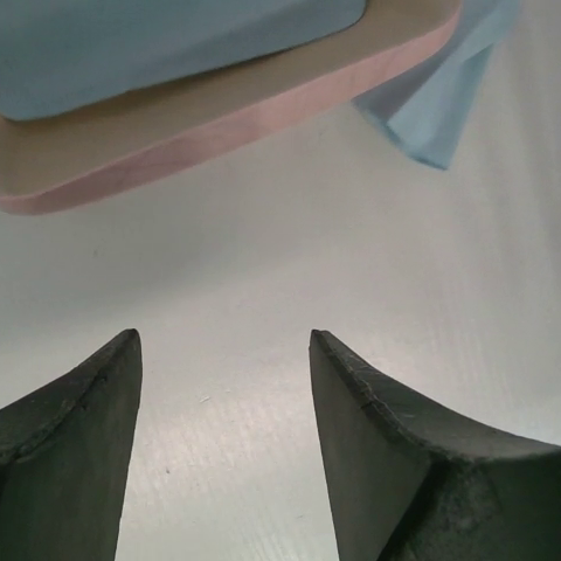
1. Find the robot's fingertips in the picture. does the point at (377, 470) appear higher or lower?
Lower.
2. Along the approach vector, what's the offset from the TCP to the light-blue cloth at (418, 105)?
8.7 cm.
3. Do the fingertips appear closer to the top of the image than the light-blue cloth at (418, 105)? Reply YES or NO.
NO.
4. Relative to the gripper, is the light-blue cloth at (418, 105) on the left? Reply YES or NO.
NO.
